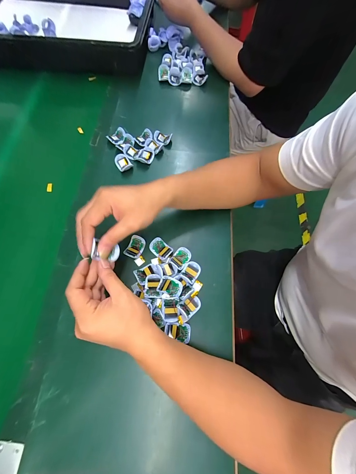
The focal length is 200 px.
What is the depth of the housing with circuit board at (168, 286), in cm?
35.5
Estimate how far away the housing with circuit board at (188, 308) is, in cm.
35.3
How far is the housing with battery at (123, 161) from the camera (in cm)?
46.3
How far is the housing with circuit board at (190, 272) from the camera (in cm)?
37.9
